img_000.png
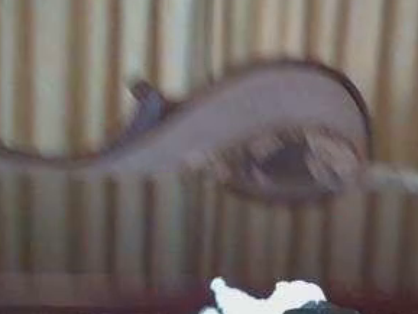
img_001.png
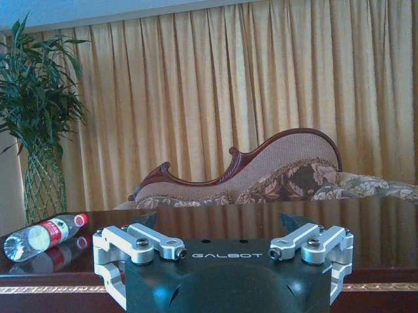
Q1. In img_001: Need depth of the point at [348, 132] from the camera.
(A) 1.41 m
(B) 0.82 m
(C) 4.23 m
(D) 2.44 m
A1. D

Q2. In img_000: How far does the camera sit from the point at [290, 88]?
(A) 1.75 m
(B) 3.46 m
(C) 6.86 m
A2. A

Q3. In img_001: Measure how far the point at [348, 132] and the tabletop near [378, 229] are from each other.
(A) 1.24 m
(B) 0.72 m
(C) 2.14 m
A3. C

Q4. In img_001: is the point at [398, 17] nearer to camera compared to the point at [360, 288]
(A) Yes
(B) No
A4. B

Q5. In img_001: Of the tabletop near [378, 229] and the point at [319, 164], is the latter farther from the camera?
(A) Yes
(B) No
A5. A

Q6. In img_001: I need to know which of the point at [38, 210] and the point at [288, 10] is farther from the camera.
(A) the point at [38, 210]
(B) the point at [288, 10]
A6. B

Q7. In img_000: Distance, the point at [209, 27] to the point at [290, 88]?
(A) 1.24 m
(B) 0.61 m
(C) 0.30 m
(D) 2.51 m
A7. B

